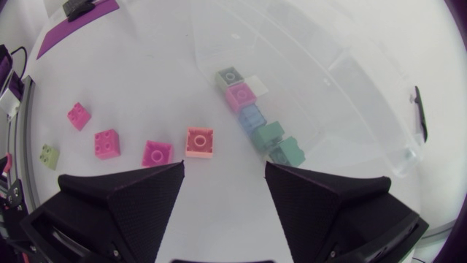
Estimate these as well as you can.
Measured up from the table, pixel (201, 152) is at 22 mm.
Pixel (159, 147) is 19 mm above the table.
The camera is 201 mm above the table.
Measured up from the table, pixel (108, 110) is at 0 mm.
